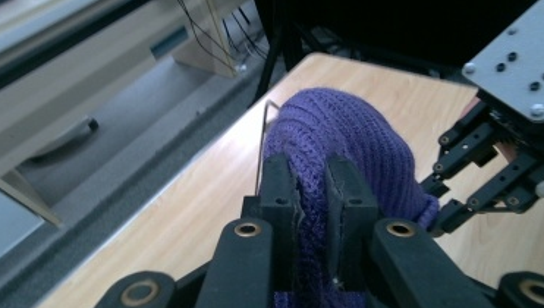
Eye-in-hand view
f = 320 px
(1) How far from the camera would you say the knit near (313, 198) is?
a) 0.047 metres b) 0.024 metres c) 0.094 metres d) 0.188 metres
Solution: c
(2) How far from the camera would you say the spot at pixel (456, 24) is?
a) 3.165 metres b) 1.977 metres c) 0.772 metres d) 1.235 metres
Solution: d
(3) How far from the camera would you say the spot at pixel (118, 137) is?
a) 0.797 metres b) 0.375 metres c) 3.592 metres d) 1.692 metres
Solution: d
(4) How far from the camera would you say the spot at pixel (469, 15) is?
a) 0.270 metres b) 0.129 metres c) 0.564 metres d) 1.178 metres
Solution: d
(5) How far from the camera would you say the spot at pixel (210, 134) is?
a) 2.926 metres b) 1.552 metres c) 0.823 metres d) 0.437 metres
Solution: b
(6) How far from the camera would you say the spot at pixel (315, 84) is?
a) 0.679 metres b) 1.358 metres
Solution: a
